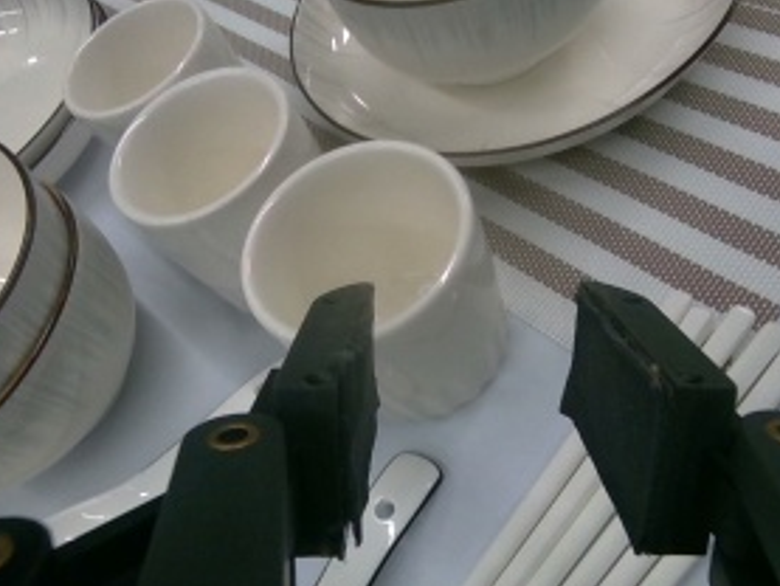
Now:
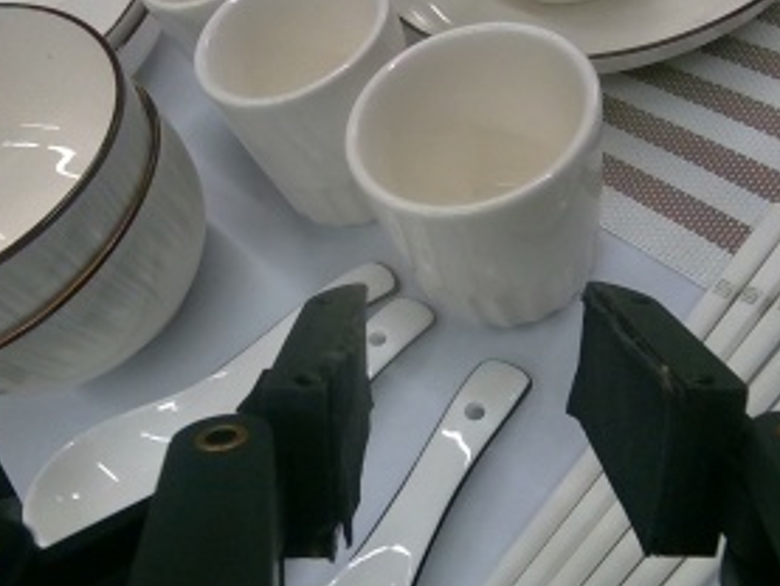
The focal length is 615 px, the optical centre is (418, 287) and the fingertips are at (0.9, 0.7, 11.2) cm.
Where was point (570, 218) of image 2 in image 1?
[464, 313]
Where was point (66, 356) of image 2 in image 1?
out of view
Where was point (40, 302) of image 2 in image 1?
out of view
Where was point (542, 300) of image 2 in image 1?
[449, 395]
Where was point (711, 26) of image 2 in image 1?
[614, 115]
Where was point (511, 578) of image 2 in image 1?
out of view
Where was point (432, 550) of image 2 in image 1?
out of view
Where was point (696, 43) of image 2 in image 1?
[601, 131]
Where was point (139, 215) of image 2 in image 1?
[59, 322]
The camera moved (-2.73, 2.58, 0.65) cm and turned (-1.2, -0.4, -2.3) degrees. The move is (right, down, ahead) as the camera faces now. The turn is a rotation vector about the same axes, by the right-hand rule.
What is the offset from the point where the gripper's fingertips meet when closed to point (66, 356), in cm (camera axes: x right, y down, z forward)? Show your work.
Same point in image 1: out of view, so can't triangulate
Depth ≈ 17.6 cm
Right of the camera = (x - centre x) · depth / focal length = (66 - 418) · 17.6 / 615 = -10.1 cm
Down from the camera = (y - centre y) · depth / focal length = (356 - 287) · 17.6 / 615 = 2.0 cm
From the fingertips = (right, down, depth) - fingertips = (-10.1, 2.0, 17.6) - (0.9, 0.7, 11.2) = (-11.0, 1.3, 6.4) cm
Would closing now pinch that exact spot? no
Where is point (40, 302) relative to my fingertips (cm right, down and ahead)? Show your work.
Same point in image 1: out of view, so can't triangulate
Depth ≈ 15.9 cm
Right of the camera = (x - centre x) · depth / focal length = (40 - 418) · 15.9 / 615 = -9.8 cm
Down from the camera = (y - centre y) · depth / focal length = (302 - 287) · 15.9 / 615 = 0.4 cm
From the fingertips = (right, down, depth) - fingertips = (-9.8, 0.4, 15.9) - (0.9, 0.7, 11.2) = (-10.7, -0.3, 4.7) cm
Would closing now pinch that exact spot? no
